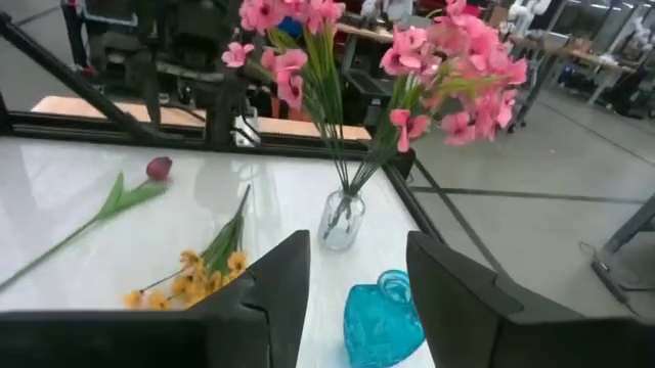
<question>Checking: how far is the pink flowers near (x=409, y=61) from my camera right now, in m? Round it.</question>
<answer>0.25 meters or so.</answer>
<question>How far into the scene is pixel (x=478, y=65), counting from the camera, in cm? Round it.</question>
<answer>About 26 centimeters.</answer>
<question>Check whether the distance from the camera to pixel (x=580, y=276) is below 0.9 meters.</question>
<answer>No</answer>
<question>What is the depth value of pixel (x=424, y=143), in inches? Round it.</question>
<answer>It's roughly 119 inches from the lens.</answer>
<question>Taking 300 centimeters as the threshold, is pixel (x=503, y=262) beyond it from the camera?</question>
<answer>No</answer>
